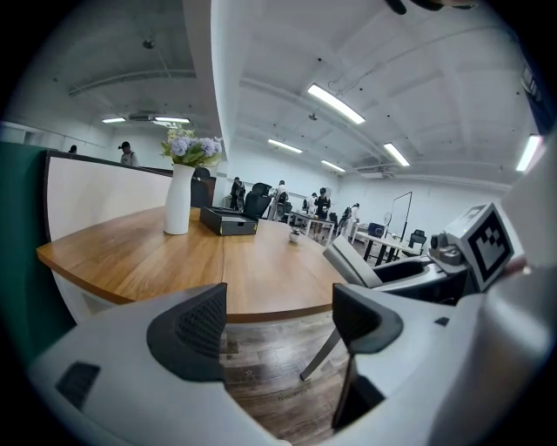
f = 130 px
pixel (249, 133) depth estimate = 4.332 metres
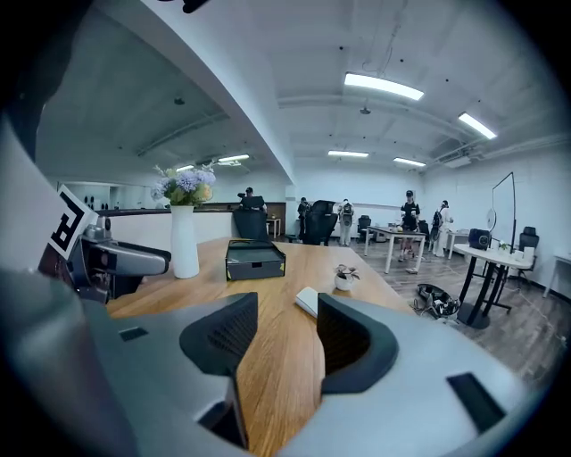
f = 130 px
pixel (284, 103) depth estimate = 2.316 metres
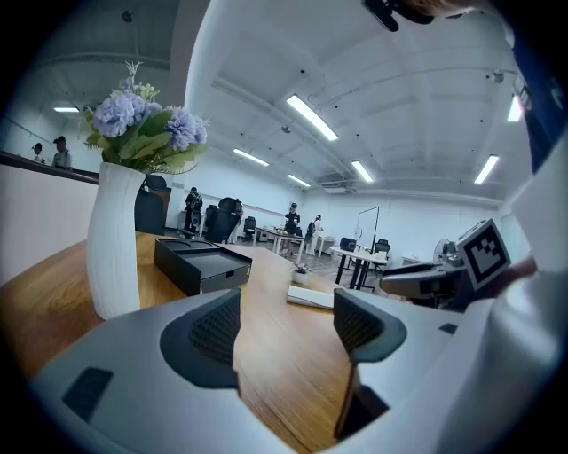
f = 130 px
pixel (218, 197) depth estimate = 4.524 metres
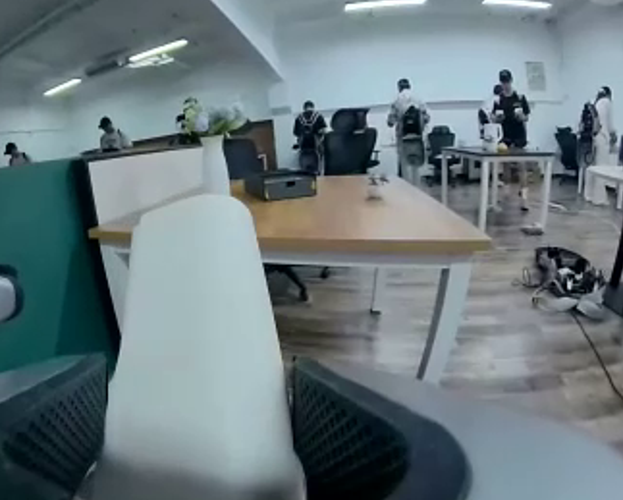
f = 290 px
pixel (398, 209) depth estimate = 0.857 metres
